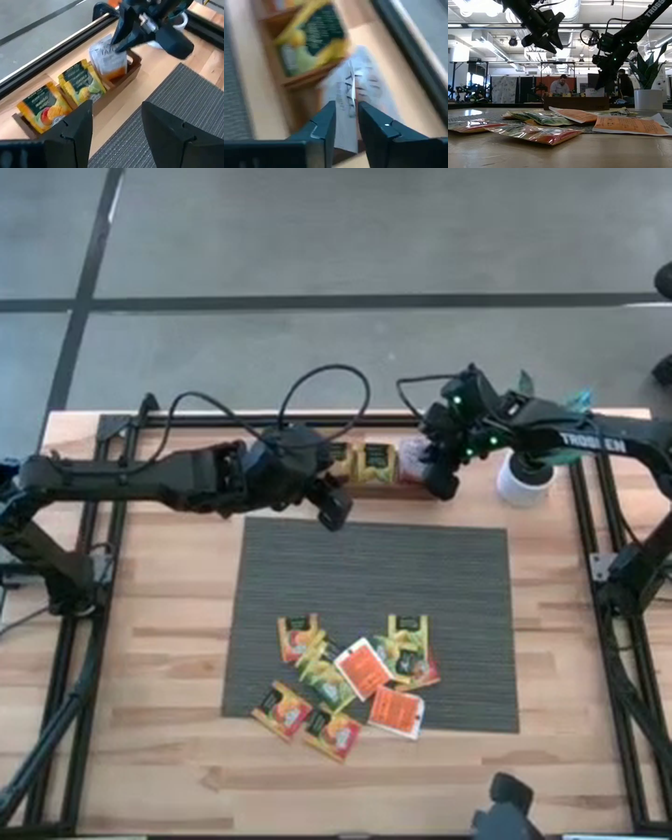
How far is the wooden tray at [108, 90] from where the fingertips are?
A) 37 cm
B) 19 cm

B) 19 cm

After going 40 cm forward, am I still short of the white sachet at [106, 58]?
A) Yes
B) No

B) No

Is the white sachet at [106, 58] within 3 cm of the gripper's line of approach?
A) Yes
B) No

A) Yes

